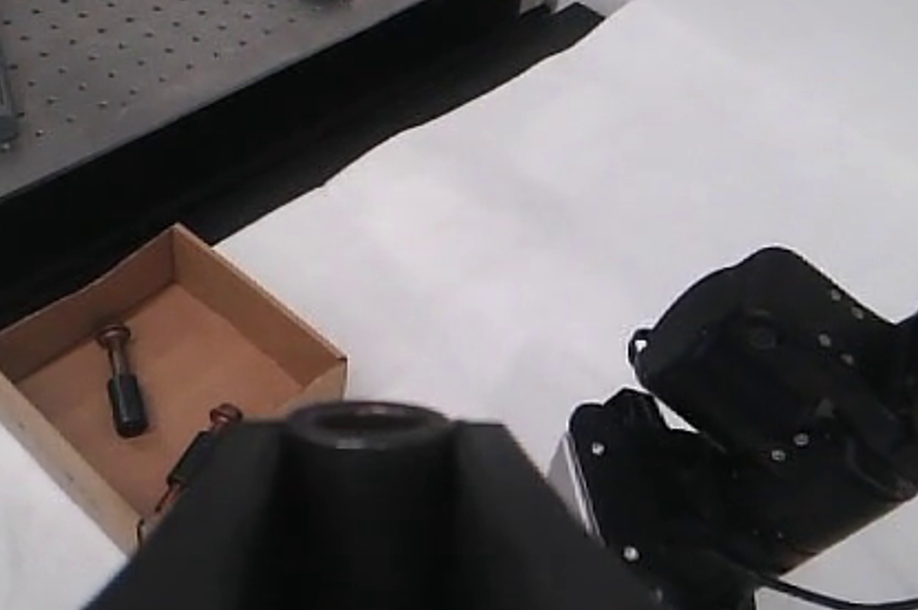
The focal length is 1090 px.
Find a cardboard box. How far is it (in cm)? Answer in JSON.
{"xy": [213, 341], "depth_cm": 67.2}
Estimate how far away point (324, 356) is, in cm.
62.3
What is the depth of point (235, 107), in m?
0.777
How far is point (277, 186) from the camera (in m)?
0.791
